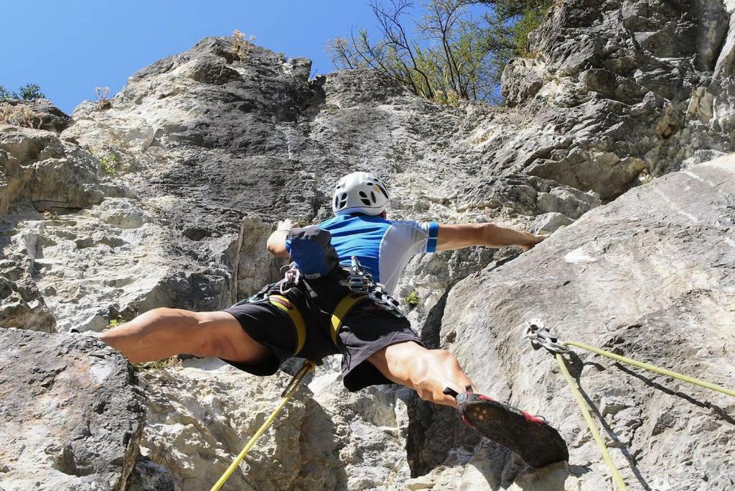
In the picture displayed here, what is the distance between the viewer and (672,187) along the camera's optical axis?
14.2 ft

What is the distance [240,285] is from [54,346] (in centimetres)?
234

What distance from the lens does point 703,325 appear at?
310 centimetres

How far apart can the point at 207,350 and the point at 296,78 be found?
484 cm

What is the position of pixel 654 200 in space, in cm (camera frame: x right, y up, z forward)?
(168, 26, 428)

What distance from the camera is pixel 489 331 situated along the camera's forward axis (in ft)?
12.6

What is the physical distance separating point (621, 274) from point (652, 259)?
0.17 m

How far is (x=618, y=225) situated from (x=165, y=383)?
8.63 feet

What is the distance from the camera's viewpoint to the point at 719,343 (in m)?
2.94

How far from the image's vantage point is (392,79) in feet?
26.8

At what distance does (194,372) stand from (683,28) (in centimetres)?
523

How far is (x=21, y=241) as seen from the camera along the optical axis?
4531 mm

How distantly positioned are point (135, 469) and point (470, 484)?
1369 millimetres

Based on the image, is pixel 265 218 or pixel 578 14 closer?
pixel 265 218

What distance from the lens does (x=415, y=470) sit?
3.81 metres

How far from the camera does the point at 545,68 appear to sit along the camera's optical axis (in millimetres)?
6840

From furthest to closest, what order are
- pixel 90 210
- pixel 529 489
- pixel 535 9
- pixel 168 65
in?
pixel 535 9, pixel 168 65, pixel 90 210, pixel 529 489

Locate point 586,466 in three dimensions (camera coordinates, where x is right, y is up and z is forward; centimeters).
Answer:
(82, -83, 274)

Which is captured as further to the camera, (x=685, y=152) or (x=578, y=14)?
(x=578, y=14)

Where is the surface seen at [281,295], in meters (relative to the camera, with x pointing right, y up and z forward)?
(-0.44, -0.25, 3.72)

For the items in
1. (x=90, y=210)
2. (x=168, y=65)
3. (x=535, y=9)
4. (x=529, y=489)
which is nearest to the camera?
(x=529, y=489)

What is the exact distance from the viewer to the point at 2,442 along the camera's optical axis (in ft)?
7.79

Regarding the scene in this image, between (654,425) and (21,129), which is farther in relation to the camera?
(21,129)
